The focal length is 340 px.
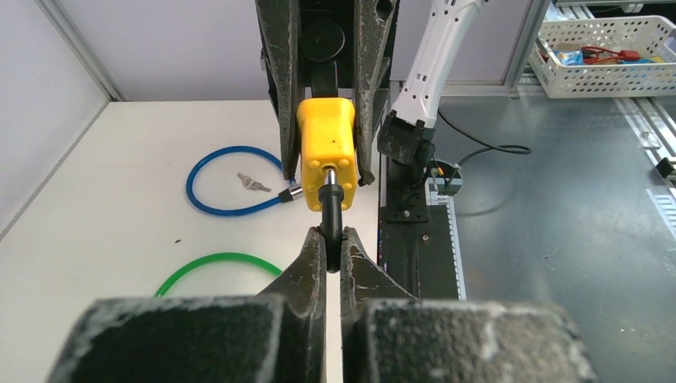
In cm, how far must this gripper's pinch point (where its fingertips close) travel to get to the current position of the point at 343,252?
3.6

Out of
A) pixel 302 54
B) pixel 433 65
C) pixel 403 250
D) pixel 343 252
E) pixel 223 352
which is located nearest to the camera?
pixel 223 352

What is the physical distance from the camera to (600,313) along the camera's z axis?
1.556ft

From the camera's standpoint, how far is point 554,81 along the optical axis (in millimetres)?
720

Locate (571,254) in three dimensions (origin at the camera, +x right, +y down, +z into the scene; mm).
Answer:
(362, 96, 531)

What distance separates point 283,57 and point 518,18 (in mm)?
723

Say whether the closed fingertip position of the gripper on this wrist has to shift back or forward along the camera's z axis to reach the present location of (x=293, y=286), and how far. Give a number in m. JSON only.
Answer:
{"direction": "back", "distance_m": 0.065}

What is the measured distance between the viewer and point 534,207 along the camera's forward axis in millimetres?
588

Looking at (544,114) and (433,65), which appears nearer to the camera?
(433,65)

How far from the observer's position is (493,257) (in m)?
0.539

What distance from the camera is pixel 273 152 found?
72.5 cm

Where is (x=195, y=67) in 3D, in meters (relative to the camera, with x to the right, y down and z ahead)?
(-0.357, -0.310, 0.844)

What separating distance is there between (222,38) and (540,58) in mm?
723

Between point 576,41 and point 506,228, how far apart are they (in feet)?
1.937

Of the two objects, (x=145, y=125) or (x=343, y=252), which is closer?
(x=343, y=252)

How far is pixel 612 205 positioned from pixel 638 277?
0.429ft

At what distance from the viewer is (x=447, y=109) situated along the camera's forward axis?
76.1cm

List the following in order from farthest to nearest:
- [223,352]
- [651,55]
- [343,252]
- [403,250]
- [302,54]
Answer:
[651,55] → [403,250] → [302,54] → [343,252] → [223,352]

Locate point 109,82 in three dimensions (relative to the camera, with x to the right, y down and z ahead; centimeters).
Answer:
(-60.4, -28.8, 89.0)

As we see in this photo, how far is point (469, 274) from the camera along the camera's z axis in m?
0.526

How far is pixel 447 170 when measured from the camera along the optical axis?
644 millimetres

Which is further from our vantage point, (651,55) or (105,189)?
(651,55)

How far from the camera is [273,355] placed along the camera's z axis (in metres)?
0.034

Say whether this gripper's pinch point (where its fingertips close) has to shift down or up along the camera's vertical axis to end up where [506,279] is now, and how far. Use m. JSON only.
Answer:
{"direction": "down", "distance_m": 0.114}

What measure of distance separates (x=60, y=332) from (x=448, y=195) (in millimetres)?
665

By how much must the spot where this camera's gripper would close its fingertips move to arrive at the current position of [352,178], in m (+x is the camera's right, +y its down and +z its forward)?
(0.007, -0.024, 0.001)

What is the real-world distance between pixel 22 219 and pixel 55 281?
0.193 meters
